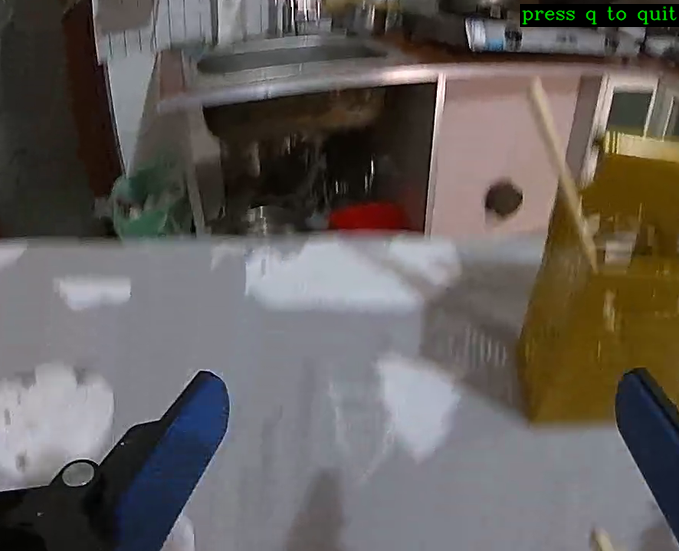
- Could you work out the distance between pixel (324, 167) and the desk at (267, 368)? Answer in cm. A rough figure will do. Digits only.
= 117
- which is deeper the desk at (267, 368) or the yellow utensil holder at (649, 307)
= desk
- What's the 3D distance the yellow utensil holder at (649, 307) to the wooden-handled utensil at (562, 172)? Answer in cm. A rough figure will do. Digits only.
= 9
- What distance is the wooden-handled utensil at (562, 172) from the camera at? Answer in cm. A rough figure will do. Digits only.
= 23
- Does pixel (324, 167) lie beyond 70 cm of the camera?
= yes
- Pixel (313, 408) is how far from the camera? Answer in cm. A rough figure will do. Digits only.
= 29
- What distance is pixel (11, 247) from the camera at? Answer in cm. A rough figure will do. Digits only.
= 42
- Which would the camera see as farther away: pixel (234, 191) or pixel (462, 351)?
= pixel (234, 191)
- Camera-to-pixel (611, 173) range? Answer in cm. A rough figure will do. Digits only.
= 23
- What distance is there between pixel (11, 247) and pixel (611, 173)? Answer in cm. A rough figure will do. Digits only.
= 55
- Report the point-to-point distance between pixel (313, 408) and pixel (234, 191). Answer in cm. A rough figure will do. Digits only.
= 135
